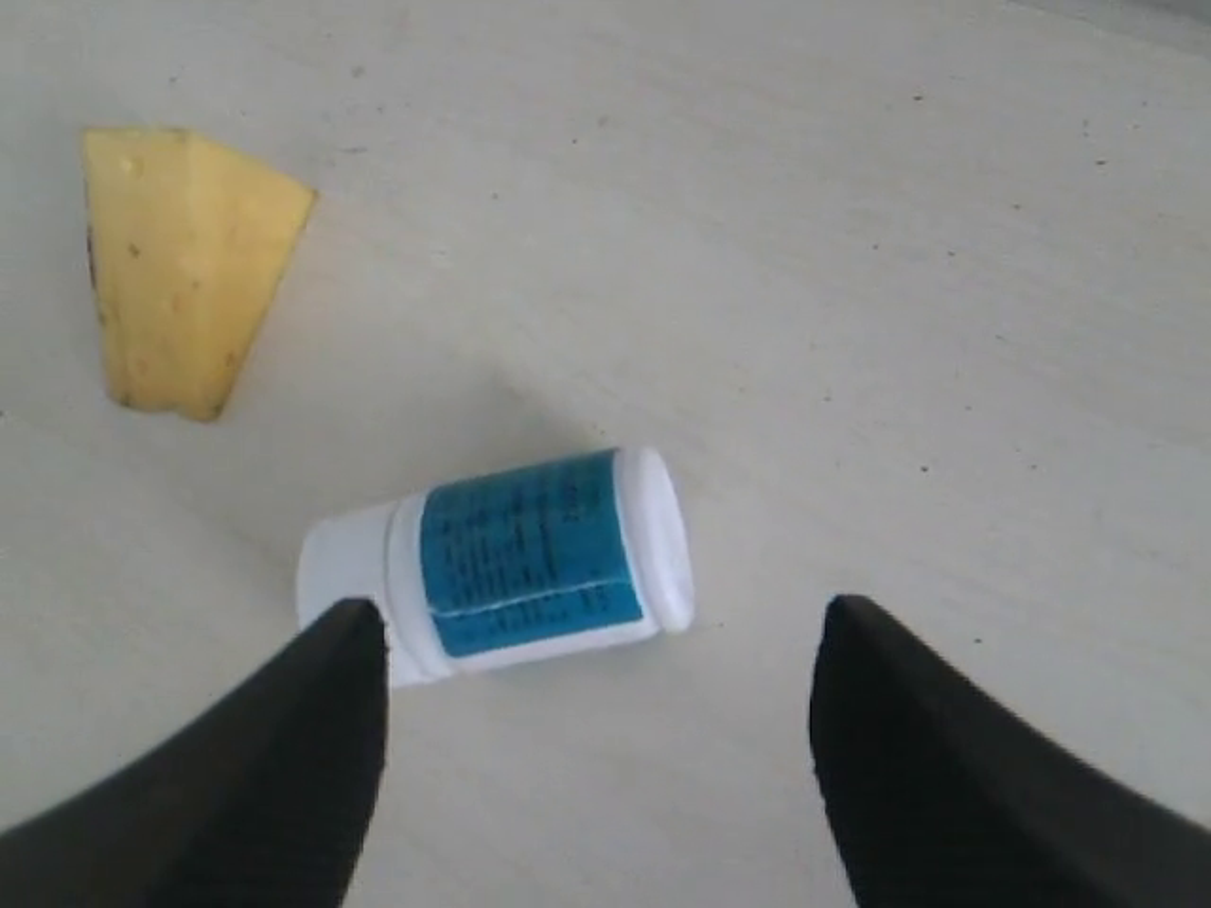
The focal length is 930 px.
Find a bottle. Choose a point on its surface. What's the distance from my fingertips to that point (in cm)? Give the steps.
Where the fingertips would meet: pixel (596, 662), depth ≈ 12.0 cm
Bottle: pixel (561, 557), depth ≈ 16.7 cm
Forward = object depth - fingertip depth = 16.7 - 12.0 = 4.7 cm
Right of the fingertips ≈ -0.7 cm
Down from the fingertips ≈ -0.6 cm
Distance = √(forward² + right² + down²) = √(4.7² + (-0.7)² + (-0.6)²) = 4.8 cm
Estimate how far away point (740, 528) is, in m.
0.198
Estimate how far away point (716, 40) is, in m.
0.251
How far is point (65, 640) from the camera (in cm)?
22.8
